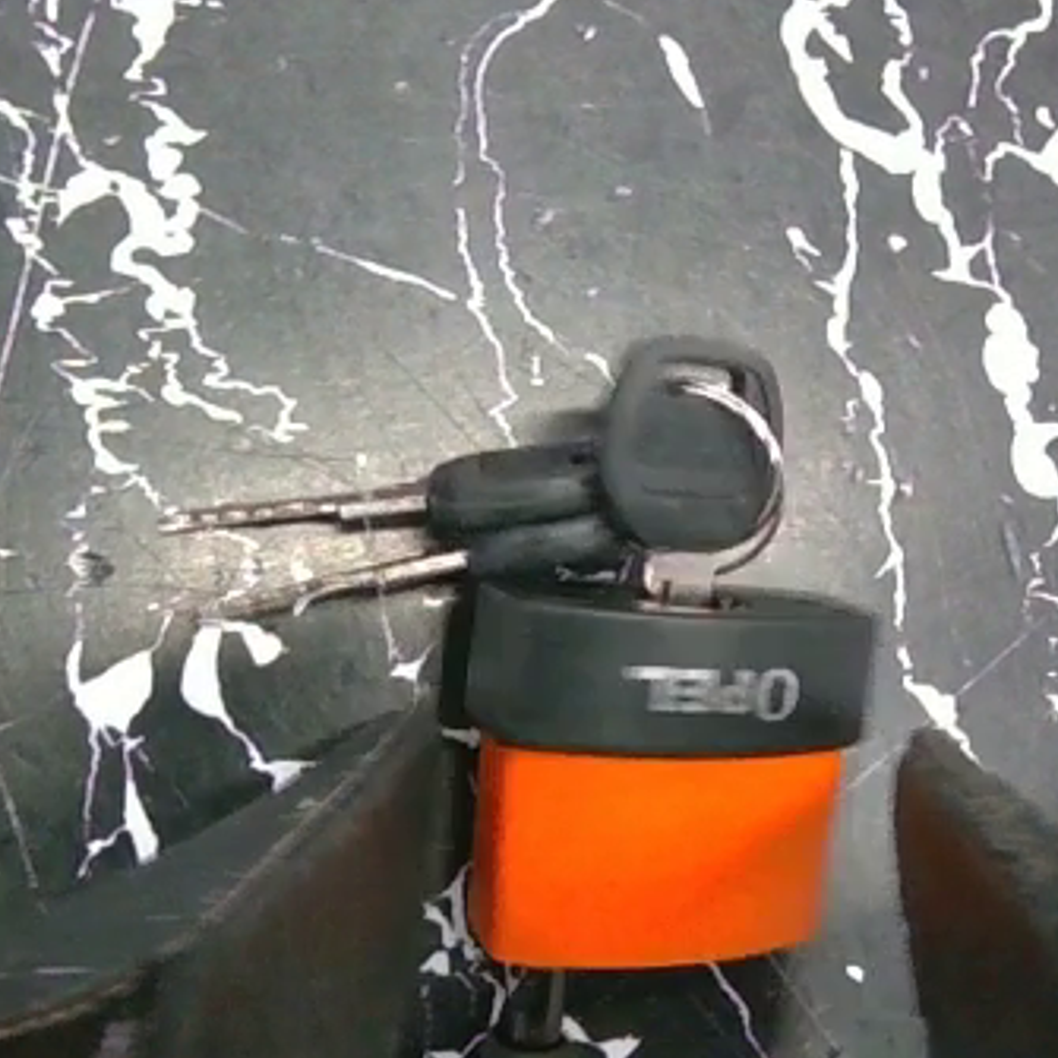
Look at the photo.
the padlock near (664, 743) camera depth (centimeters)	13.5
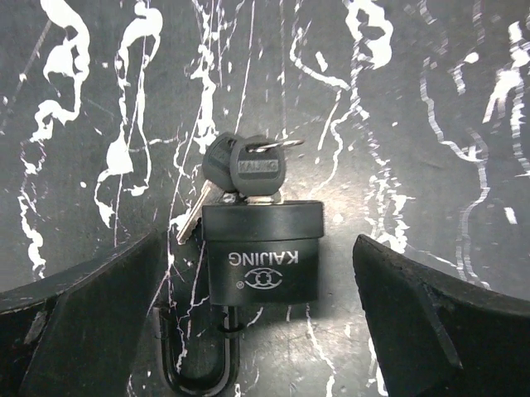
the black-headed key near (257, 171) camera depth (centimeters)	15.2
